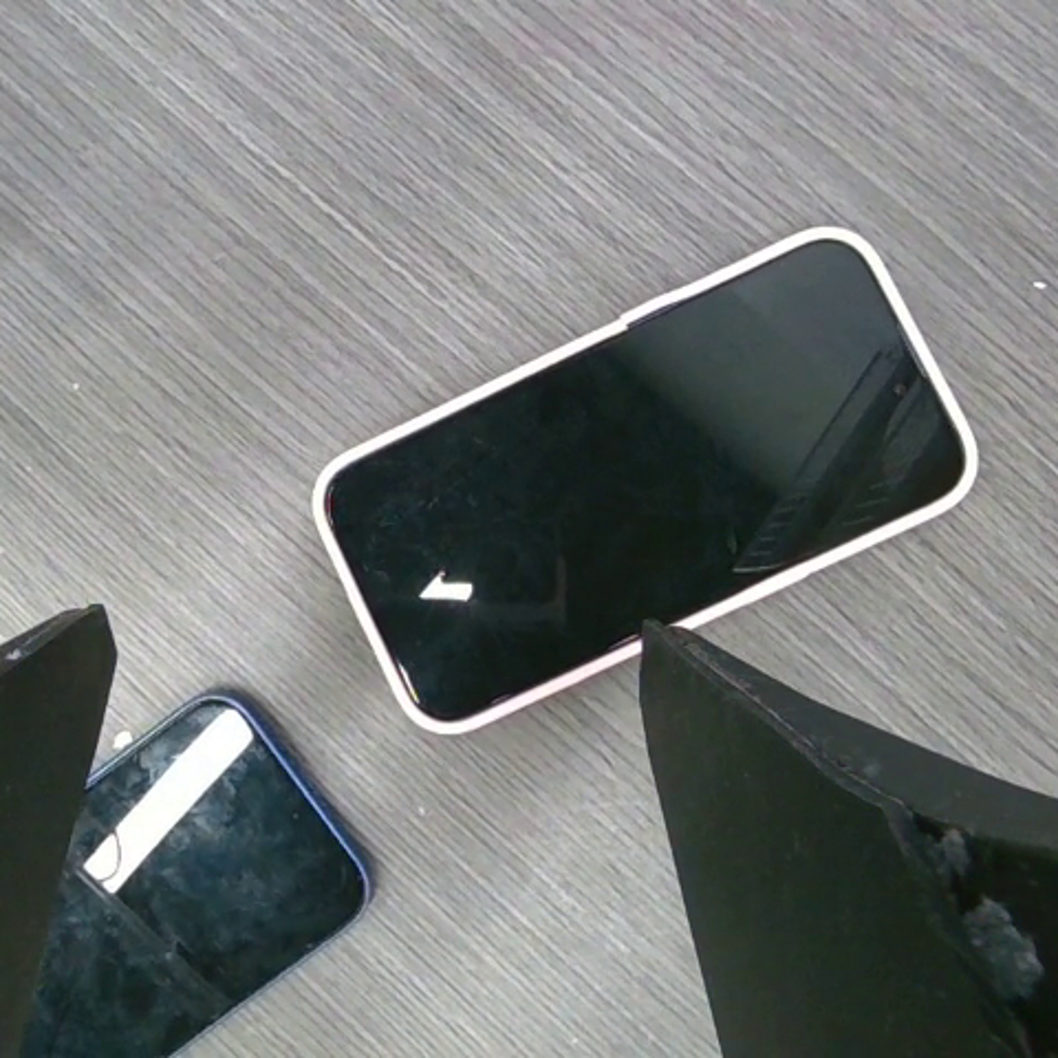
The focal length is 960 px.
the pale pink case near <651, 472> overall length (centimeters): 15.2
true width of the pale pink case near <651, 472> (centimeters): 7.6
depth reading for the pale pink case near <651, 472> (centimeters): 23.4
